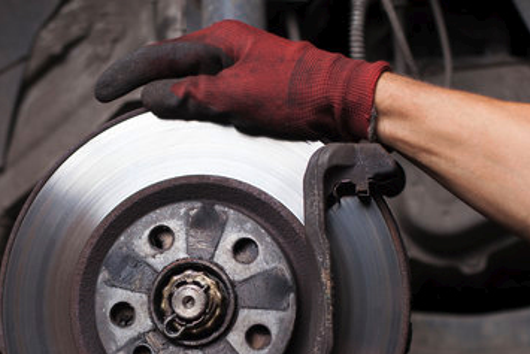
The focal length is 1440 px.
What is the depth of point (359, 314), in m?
1.064
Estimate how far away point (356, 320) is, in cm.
106.4
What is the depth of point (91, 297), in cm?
111.5
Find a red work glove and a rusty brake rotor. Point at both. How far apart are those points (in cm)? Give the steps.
Red work glove: at (251, 84), depth ≈ 106.4 cm
Rusty brake rotor: at (181, 308), depth ≈ 107.0 cm
Difference in the image plane ≈ 17.3 cm
Depth difference = 107.0 − 106.4 = 0.6 cm
Straight-line distance = √(difference in the image plane² + depth difference²) = √(17.3² + 0.6²) = 17.3 cm
